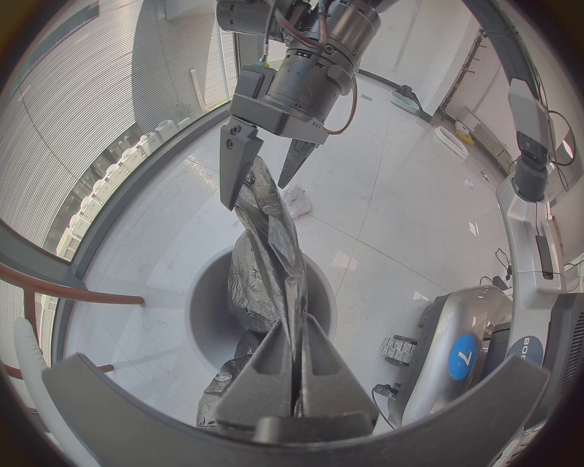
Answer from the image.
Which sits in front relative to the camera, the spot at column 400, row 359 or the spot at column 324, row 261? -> The spot at column 400, row 359
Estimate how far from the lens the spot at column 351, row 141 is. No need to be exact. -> 31 inches
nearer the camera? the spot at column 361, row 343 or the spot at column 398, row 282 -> The spot at column 361, row 343
